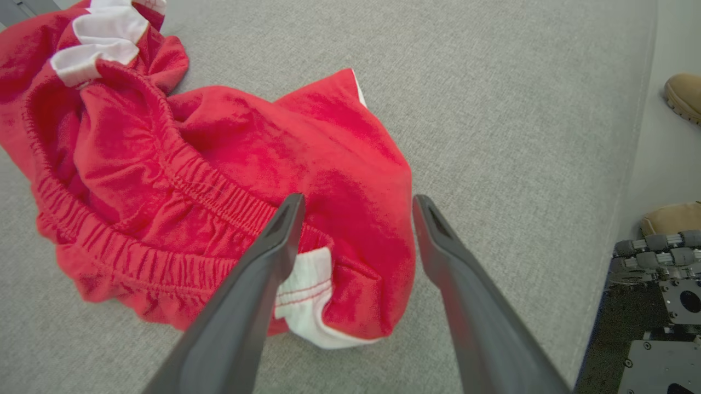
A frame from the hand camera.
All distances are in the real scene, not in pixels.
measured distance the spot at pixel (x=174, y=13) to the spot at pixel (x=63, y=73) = 7.6 inches
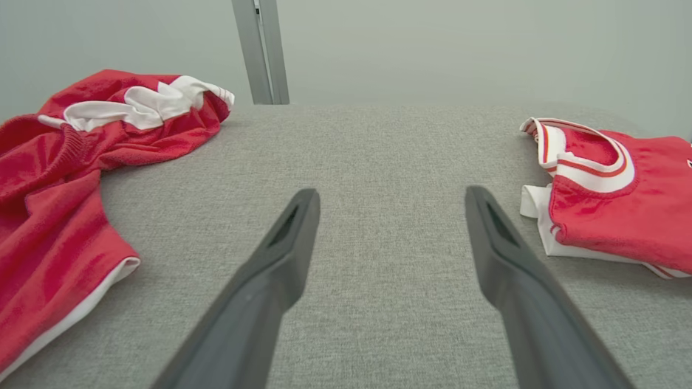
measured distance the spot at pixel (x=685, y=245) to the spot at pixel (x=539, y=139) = 5.3 inches
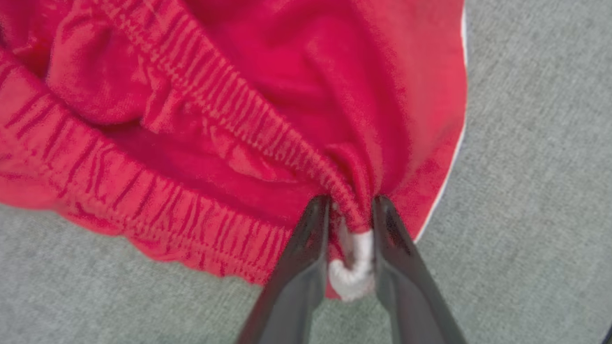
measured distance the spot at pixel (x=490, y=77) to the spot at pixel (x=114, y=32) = 4.5 inches
